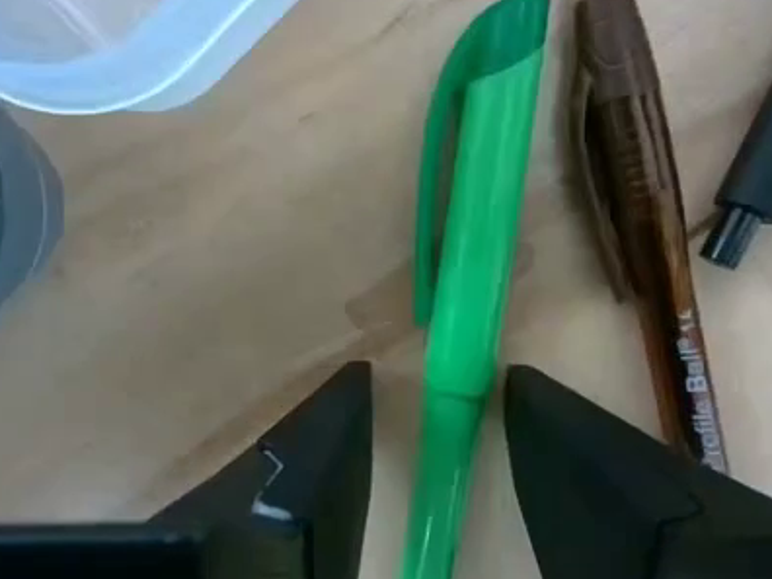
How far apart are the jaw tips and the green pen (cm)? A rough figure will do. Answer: Roughly 2 cm.
